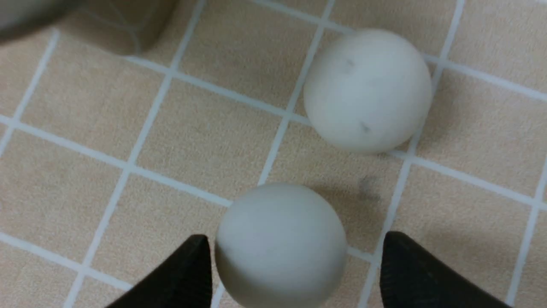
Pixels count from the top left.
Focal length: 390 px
Judge whether point (261,87) lies more than 6 centimetres away from the camera. Yes
Roughly how far is point (261,87) from point (227,217) in the actual scene in cm? Roughly is fine. Spell it out. Six centimetres
Along the viewing direction, how far away is point (221,42) in cm? Roughly is fine. Spell it out. Fifteen centimetres
Which is further into the scene, point (455,21) or point (227,217)? Point (455,21)
From this vantage point, how far off is point (261,159) in cm? Roughly is fine. Spell it out. Fourteen centimetres
Find the distance between point (392,286) and the camera. In cm, please. Roughly is fine. Spell it out. Eleven centimetres
